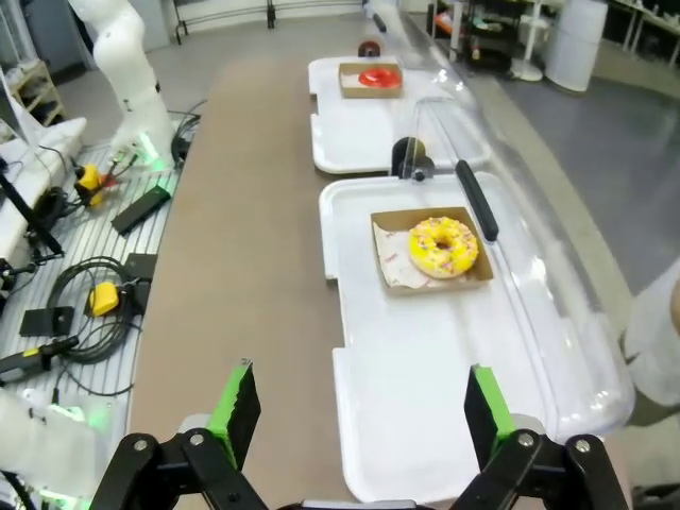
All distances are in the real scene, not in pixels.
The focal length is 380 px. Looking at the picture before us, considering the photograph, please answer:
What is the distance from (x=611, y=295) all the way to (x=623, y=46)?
448.5cm

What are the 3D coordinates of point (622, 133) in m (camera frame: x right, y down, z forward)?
(2.188, -1.021, 2.298)

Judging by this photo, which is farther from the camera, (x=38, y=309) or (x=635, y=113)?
(x=635, y=113)

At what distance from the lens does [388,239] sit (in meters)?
0.534

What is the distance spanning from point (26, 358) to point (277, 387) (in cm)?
54.0

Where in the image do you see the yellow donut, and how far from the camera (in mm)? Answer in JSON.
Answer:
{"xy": [445, 248], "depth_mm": 514}

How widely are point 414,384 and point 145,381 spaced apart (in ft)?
1.078

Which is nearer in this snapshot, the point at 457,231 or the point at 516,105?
the point at 457,231

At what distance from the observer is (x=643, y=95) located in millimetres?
2788

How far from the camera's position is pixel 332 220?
0.545 metres

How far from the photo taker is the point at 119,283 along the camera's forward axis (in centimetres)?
68.3

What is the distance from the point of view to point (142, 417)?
1.303ft

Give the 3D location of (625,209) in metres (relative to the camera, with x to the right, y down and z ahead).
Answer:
(1.667, -0.321, 1.805)

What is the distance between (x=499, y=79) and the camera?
8.779 ft

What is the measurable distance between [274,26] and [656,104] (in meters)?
4.020

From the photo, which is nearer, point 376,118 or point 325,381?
point 325,381

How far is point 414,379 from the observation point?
417 mm

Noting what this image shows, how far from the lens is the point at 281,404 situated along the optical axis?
1.350 ft
